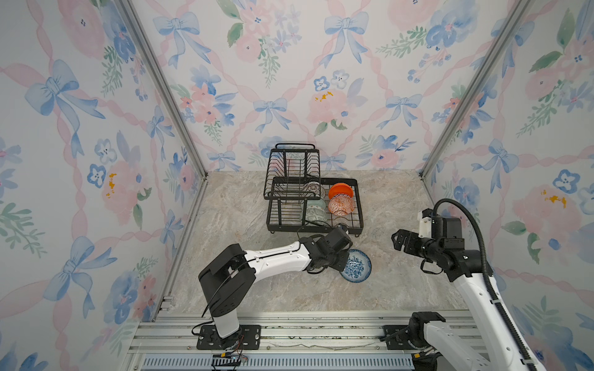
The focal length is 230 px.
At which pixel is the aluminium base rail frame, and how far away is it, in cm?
(290, 340), 75.4 cm
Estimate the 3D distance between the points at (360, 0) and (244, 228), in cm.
92.6
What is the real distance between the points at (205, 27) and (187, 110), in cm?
33.8
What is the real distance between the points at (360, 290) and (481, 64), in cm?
94.1
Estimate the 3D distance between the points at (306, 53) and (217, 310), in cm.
85.6
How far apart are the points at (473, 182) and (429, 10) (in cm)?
63.7
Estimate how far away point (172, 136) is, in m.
0.983
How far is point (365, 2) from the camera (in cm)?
72.8
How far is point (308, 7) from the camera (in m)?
0.737
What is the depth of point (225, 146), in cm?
113.3
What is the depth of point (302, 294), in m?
0.844
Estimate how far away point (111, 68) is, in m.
0.660
